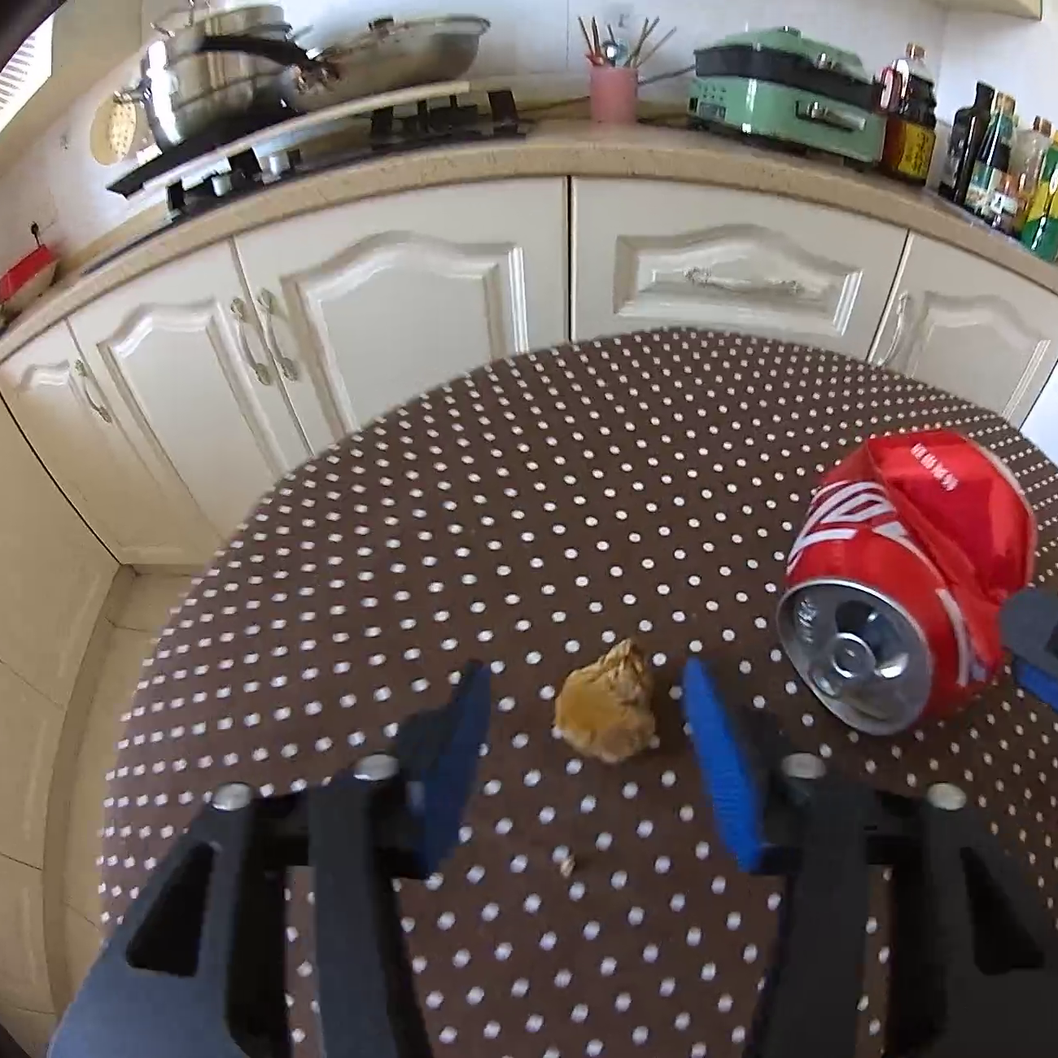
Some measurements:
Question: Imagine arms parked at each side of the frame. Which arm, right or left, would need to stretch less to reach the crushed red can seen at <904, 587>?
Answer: right

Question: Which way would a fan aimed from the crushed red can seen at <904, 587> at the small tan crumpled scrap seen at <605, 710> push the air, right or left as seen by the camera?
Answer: left

